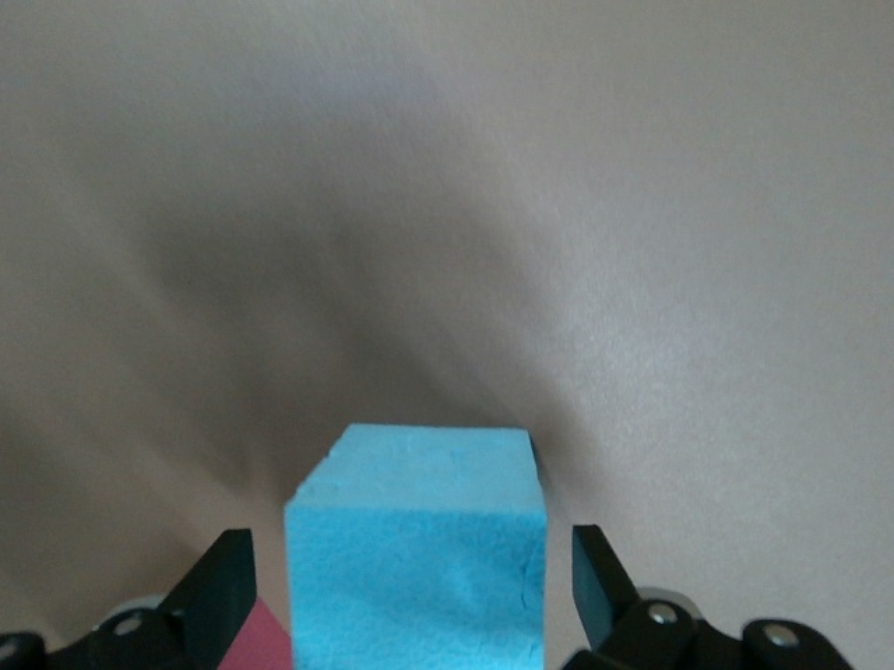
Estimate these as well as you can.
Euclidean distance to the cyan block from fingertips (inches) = 2
